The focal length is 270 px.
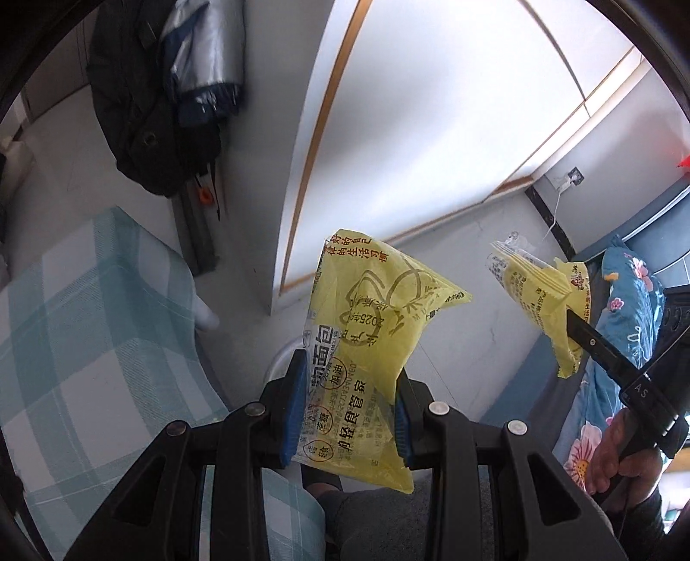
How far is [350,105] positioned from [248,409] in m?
0.205

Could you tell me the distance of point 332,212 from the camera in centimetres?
32.3

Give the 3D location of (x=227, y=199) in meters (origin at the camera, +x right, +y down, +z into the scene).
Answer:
(-0.234, -0.190, 0.474)

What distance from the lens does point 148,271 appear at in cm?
19.9

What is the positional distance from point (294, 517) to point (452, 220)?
3.015 feet

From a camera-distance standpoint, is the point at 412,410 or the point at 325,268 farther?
the point at 325,268

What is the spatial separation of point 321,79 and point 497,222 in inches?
44.38

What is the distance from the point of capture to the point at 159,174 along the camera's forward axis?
255 mm

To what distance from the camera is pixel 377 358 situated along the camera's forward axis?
101mm

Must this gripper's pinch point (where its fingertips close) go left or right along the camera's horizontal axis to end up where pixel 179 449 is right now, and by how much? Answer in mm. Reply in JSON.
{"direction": "left", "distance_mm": 48}

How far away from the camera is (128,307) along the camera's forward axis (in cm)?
13.9

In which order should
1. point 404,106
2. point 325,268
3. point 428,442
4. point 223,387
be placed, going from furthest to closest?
point 223,387 > point 404,106 > point 325,268 > point 428,442

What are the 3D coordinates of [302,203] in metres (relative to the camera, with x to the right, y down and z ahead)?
(-0.044, -0.094, 0.263)

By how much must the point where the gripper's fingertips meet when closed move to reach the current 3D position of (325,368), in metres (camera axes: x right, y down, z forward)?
(-0.007, -0.004, -0.024)

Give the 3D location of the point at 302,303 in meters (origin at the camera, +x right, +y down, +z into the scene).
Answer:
(-0.098, 0.022, 0.621)

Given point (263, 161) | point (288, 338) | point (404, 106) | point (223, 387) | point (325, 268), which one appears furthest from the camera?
point (288, 338)

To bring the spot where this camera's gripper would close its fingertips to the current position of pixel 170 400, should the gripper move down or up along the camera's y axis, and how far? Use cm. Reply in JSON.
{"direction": "down", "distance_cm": 3.4}

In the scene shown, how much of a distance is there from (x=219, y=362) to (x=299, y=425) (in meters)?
0.511

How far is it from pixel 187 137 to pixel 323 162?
0.605 feet

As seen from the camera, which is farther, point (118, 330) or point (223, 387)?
point (223, 387)

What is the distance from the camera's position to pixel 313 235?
35.0cm

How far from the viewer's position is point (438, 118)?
236 millimetres

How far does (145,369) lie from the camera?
0.131 metres

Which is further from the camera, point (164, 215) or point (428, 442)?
point (164, 215)

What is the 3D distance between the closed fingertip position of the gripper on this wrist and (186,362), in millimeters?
180

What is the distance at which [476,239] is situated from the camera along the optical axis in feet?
2.995

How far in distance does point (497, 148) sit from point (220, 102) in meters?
0.501
